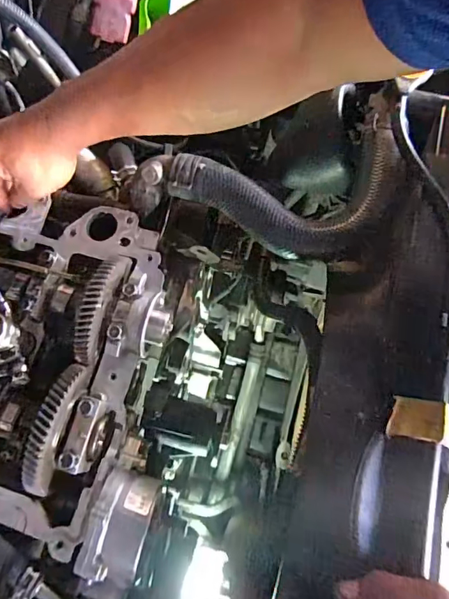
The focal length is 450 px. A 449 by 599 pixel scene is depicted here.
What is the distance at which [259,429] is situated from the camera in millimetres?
1106

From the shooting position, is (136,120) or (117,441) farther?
(117,441)

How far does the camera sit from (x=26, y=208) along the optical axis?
17.73 inches

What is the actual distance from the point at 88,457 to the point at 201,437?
0.694 ft

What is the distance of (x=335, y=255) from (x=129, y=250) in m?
0.198

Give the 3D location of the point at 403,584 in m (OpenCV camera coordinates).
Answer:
(0.106, 0.169, 0.314)

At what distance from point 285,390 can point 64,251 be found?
76.8 centimetres

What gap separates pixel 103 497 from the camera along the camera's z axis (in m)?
0.378

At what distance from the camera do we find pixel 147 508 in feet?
1.249

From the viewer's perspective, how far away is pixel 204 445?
0.587 metres

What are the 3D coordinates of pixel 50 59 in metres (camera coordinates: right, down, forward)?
(-0.202, -0.279, 0.476)

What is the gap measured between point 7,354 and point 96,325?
2.99 inches

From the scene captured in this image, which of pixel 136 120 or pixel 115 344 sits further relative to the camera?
pixel 115 344

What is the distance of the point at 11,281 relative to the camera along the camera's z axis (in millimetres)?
434

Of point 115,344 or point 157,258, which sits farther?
point 157,258

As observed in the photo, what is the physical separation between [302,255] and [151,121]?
18.8 centimetres

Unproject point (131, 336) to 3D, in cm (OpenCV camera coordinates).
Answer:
(-8.3, 2.9, 39.7)

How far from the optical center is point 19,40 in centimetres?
43.3

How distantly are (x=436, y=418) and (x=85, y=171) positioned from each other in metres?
0.425

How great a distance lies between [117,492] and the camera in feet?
1.259

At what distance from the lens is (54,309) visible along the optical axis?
1.356ft
